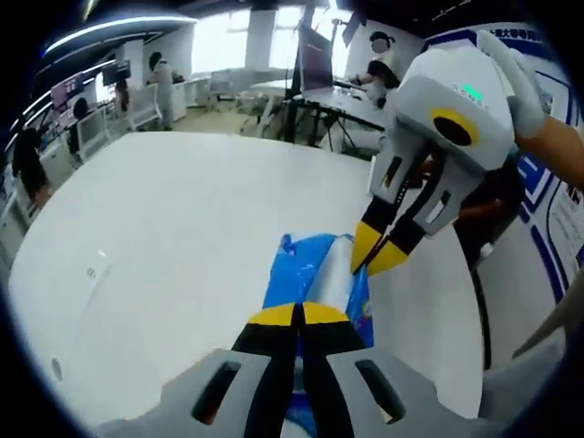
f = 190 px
**Question:** Let me know the depth of the soft blue plastic pack at pixel 321,274. Use a full sentence.
**Answer:** The range from the camera to the soft blue plastic pack at pixel 321,274 is 0.148 m.

**Question:** Determine the distance from the white round table at pixel 182,228 to pixel 209,297. Use a full sentence.
**Answer:** Between the white round table at pixel 182,228 and pixel 209,297, the distance is 0.115 m.

**Question:** Estimate how far from the lens the white round table at pixel 182,228 is. Use a full sentence.
**Answer:** The camera sees the white round table at pixel 182,228 at a depth of 0.239 m.

**Question:** How much more remote from the camera is pixel 209,297 than pixel 380,188? Use a full sentence.
**Answer:** How much farther pixel 209,297 is than pixel 380,188 from the camera: 0.048 m.

**Question:** Which lies at the greater depth: pixel 367,335 or pixel 239,120? Use a full sentence.
**Answer:** Between pixel 367,335 and pixel 239,120, the object deeper in the scene is pixel 239,120.

**Question:** Which of pixel 270,262 or pixel 367,307 is the shorter distance from the camera? Use a full sentence.
**Answer:** Of pixel 270,262 and pixel 367,307, the shallower in depth is pixel 367,307.

**Question:** Guess how far pixel 168,117 is from the lens. Use a full sentence.
**Answer:** The camera is separated from pixel 168,117 by 2.356 m.

